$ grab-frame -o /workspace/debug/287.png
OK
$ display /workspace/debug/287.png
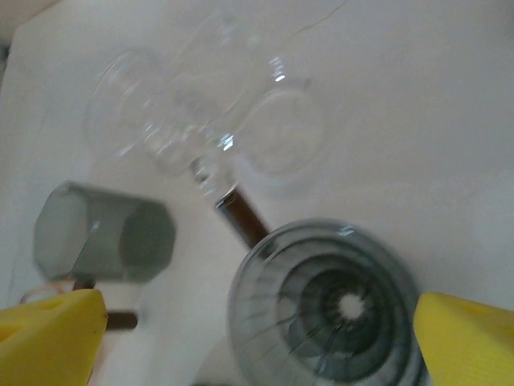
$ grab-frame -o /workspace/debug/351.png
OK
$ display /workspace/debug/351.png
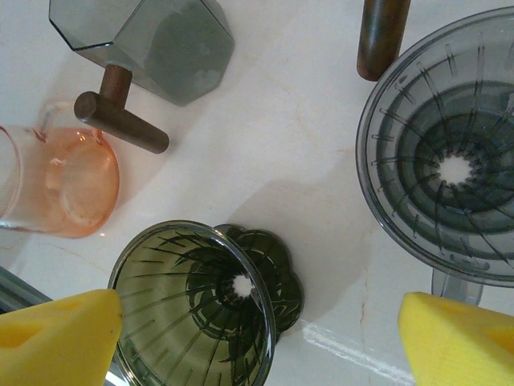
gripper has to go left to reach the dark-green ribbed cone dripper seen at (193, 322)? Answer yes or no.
yes

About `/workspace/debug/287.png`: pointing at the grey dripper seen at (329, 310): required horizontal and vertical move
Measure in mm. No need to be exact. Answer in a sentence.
The offset is 48 mm right and 95 mm down.

